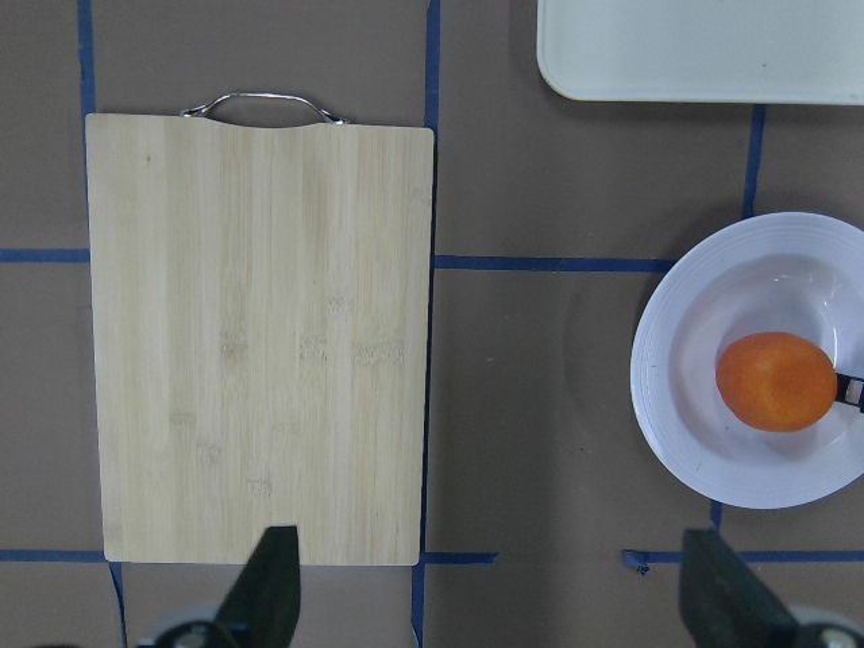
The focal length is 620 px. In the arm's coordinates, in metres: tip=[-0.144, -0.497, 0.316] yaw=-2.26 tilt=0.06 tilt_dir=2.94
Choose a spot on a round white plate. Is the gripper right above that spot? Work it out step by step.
Round white plate: pixel (775, 270)
Spot straight below the gripper: (439, 334)
Gap right in the picture ≈ 0.248 m
Gap up in the picture ≈ 0.046 m
Picture right, in the arm's axes = (cos(yaw), sin(yaw)) = (cos(-2.26), sin(-2.26)) = (-0.636, -0.772)
Picture up, in the arm's axes = (-sin(yaw), cos(yaw)) = (0.772, -0.636)
Move = gap right × picture right + gap up × picture up = 0.248 × (-0.636, -0.772) + 0.046 × (0.772, -0.636) = (-0.122, -0.221) m
Target = tip + move = (-0.144, -0.497) + (-0.122, -0.221) = (-0.266, -0.718) m
Length of the move = √((-0.122)² + (-0.221)²) = 0.252 m
Lined up (within 0.02 m)? 0.252 ≥ 0.02, so no
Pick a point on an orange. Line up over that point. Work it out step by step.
Orange: pixel (775, 377)
Spot straight below the gripper: (439, 334)
Gap right in the picture ≈ 0.231 m
Gap up in the picture ≈ -0.024 m
Picture right, in the arm's axes = (cos(yaw), sin(yaw)) = (cos(-2.26), sin(-2.26)) = (-0.636, -0.772)
Picture up, in the arm's axes = (-sin(yaw), cos(yaw)) = (0.772, -0.636)
Move = gap right × picture right + gap up × picture up = 0.231 × (-0.636, -0.772) + (-0.024) × (0.772, -0.636) = (-0.165, -0.163) m
Target = tip + move = (-0.144, -0.497) + (-0.165, -0.163) = (-0.309, -0.660) m
Length of the move = √((-0.165)² + (-0.163)²) = 0.232 m
Lined up before moving (within 0.02 m)? 0.232 ≥ 0.02, so no
